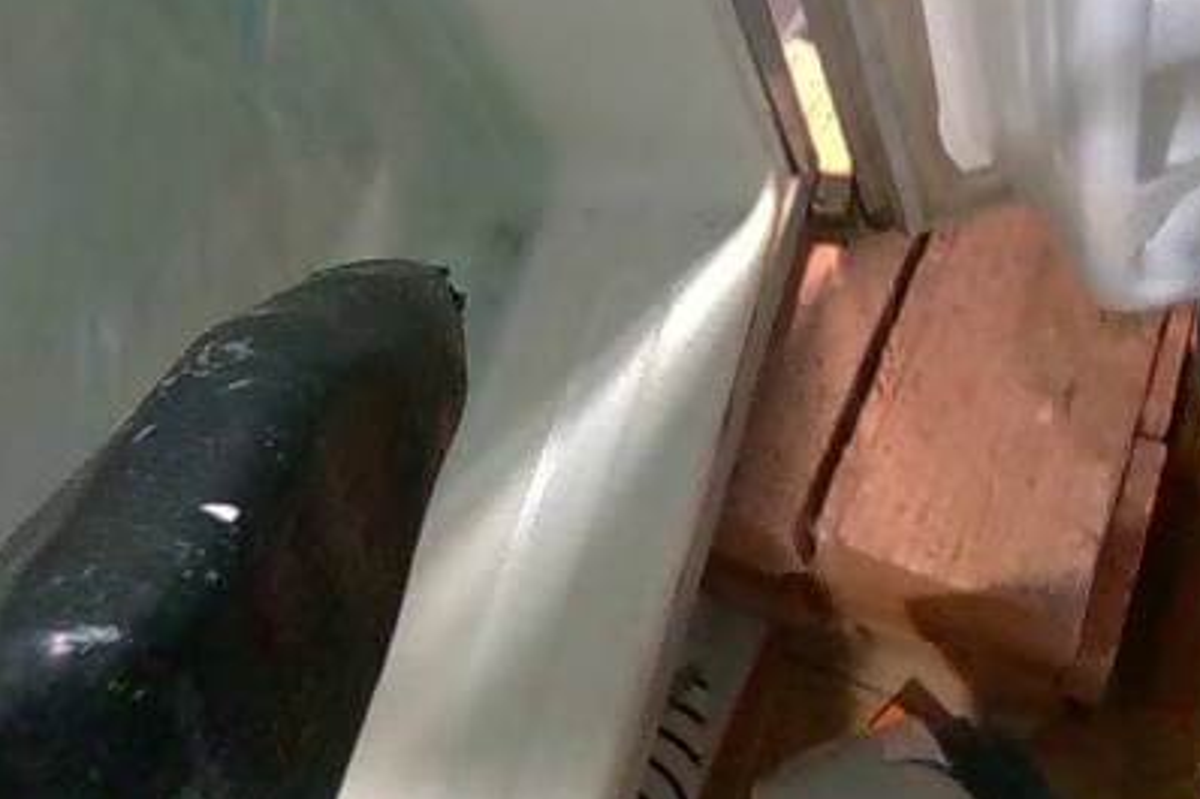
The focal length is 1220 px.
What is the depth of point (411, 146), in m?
0.36
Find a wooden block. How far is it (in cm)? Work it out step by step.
Location: (978, 474)
Edge pixels: (870, 397), (1126, 466)
Span in pixels = sqrt((1126 - 870)**2 + (466 - 397)**2) = 265 px
Actual span ~ 9.1 cm
Depth = focal length * actual span / span in pixels = 1220 * 9.1 / 265 = 41.9 cm
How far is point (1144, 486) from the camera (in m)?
0.47
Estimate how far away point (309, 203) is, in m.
0.33
